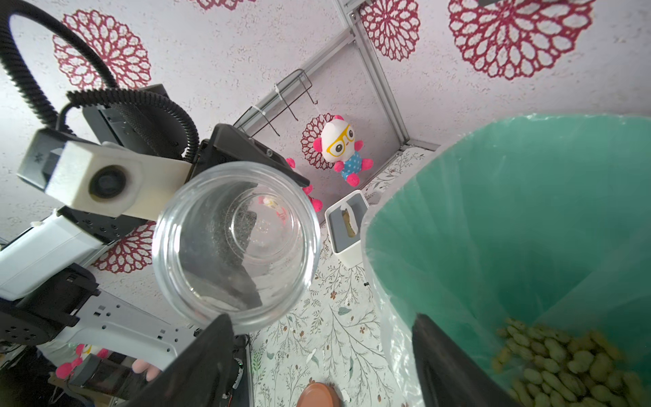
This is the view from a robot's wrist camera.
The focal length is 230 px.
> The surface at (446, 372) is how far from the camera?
approx. 7.1 cm
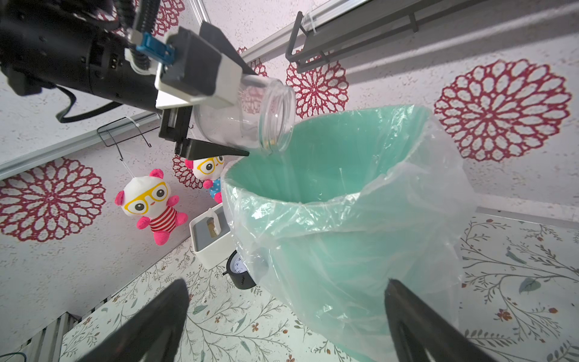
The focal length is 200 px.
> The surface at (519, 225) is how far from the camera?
approx. 35.1 cm
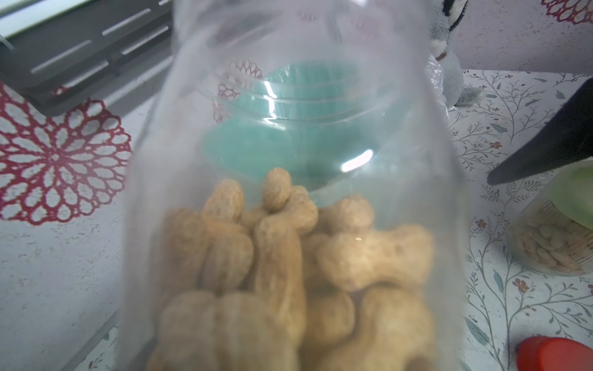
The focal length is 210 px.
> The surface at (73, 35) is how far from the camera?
approx. 23.9 cm
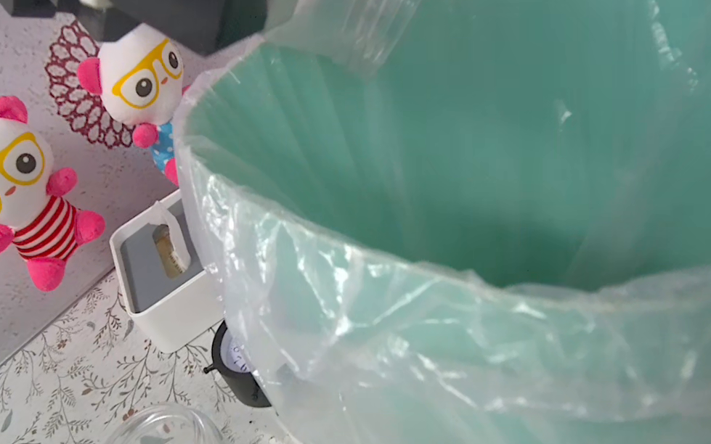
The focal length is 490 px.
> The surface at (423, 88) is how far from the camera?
approx. 27.9 cm
